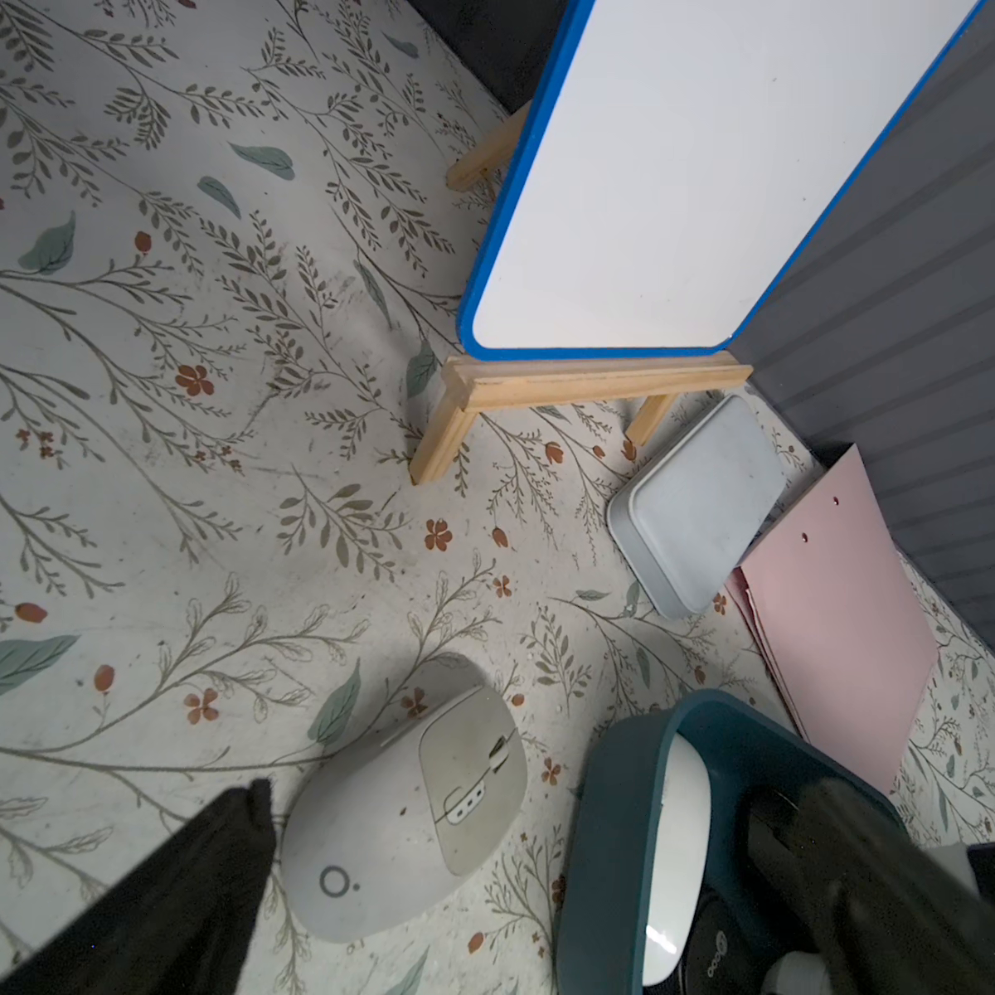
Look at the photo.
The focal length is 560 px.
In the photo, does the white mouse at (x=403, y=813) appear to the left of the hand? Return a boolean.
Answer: True
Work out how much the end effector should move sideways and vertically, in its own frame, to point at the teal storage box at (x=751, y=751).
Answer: Right 13.7 centimetres, down 19.3 centimetres
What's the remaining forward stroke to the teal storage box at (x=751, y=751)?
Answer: 17.4 centimetres
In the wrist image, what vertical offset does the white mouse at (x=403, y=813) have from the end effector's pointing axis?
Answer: Down 10.1 centimetres
